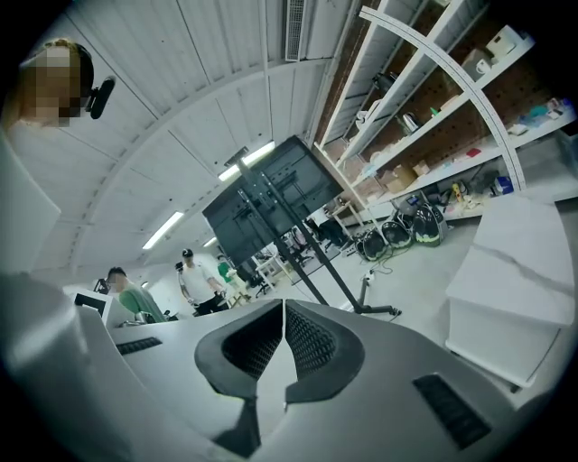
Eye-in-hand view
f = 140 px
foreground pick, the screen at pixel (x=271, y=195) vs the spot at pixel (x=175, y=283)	The screen at pixel (x=271, y=195)
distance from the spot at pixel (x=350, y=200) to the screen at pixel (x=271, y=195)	9.5 feet
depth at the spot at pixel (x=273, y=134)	8.4 feet
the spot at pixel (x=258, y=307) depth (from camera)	0.3 feet
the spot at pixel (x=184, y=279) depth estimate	5.8 feet
